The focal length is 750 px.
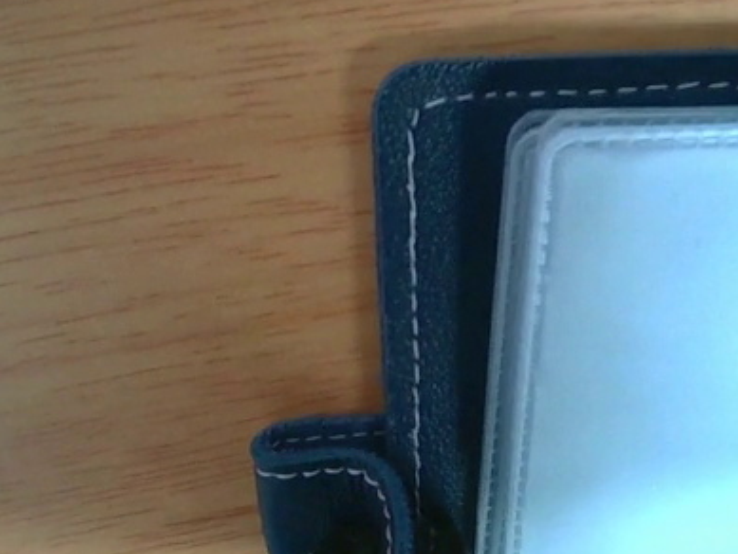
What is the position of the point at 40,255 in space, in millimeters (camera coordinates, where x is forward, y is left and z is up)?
(81, 36, 2)

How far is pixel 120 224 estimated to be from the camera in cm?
8.0

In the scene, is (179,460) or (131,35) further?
(179,460)

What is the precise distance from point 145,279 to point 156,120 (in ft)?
0.059

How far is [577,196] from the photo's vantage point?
2.83 inches

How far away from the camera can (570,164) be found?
0.071 meters

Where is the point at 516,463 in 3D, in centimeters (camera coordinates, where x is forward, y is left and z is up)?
(8.5, -1.7, -2.2)

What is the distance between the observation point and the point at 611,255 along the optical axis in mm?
74

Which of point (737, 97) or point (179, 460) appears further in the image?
point (179, 460)

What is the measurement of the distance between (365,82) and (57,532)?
7.0 cm

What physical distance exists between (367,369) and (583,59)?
41mm

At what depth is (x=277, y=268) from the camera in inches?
3.25

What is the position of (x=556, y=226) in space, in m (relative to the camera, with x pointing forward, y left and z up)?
(0.073, -0.019, 0.005)

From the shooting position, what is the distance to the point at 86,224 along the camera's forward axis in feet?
0.263

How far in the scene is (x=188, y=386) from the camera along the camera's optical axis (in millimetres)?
88

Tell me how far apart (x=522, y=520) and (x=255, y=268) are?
1.72 inches

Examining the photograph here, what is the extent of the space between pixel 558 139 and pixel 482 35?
0.013 m

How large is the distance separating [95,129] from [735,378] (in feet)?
0.240

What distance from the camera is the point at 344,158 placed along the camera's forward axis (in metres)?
0.078

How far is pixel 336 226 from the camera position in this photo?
8.1 cm
